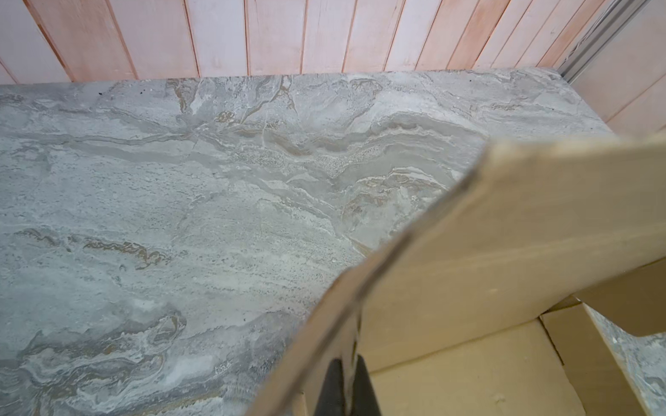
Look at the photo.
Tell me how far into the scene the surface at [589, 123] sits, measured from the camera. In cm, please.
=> 54.0 cm
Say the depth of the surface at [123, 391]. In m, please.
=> 0.218 m
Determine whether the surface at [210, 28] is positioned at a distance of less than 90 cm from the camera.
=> yes
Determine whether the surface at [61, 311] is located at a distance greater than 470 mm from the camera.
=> no
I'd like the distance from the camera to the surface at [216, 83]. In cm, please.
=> 38.9 cm
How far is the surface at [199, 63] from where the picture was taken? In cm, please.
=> 38.5 cm
